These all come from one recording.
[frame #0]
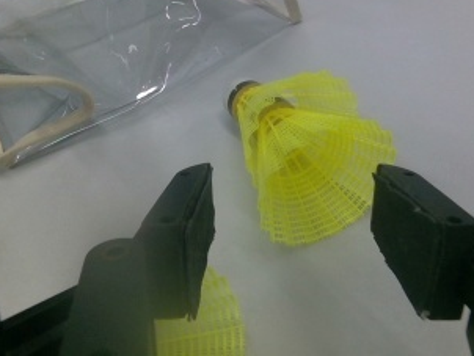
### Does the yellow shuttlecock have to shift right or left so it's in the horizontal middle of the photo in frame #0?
Left.

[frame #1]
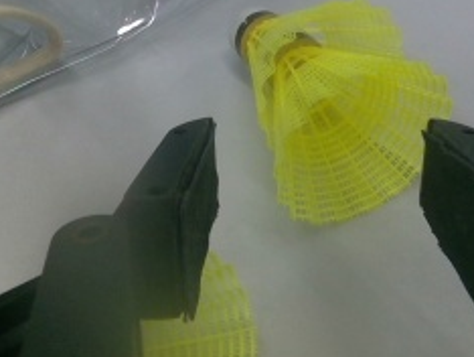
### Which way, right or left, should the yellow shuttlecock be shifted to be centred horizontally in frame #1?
Left.

